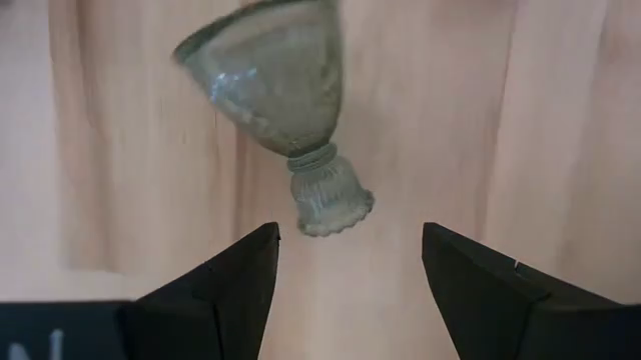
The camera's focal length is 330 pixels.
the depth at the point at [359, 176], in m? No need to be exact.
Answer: Looks like 0.17 m.
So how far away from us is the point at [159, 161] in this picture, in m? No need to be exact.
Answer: The depth is 0.17 m.
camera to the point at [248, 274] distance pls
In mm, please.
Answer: Approximately 74 mm.
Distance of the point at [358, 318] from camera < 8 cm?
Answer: Nope
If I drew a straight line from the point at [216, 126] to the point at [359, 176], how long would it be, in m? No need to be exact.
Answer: ~0.08 m
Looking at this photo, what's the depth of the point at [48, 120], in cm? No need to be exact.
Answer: About 16 cm from the camera.
